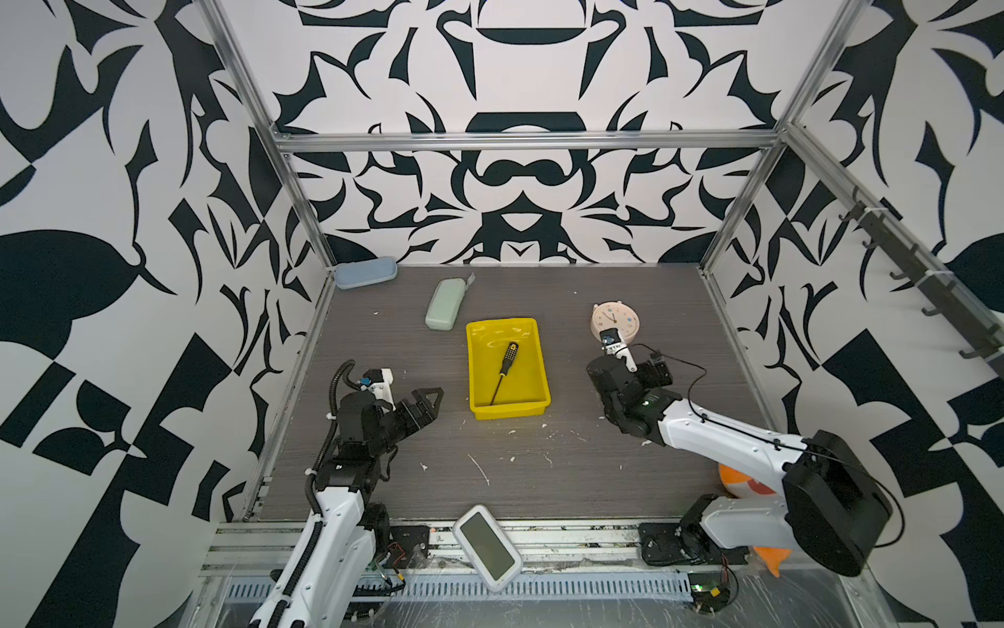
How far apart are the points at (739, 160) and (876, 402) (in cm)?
63.1
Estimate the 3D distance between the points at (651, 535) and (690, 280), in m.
0.763
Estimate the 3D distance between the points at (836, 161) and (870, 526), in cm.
69.7
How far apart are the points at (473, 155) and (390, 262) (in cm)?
41.7
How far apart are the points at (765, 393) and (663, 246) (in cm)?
48.9
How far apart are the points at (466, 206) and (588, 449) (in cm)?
71.0
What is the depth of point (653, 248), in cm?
123.7
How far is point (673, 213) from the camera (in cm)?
114.3
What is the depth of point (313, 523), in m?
0.524
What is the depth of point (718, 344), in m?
1.071
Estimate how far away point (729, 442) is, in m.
0.514
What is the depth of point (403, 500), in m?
0.812
